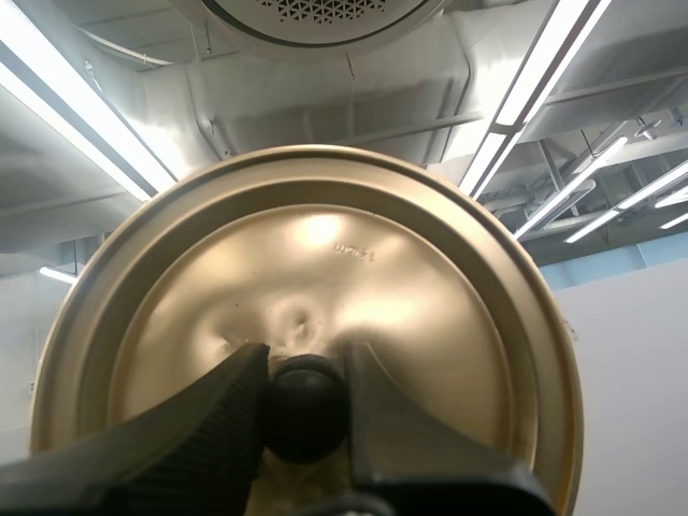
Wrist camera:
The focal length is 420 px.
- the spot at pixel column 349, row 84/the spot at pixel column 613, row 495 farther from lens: the spot at pixel column 349, row 84
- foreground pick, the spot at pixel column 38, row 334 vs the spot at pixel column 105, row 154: the spot at pixel column 105, row 154
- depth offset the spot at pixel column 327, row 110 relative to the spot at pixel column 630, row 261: -10.4 ft
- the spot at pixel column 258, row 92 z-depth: 6.6 ft
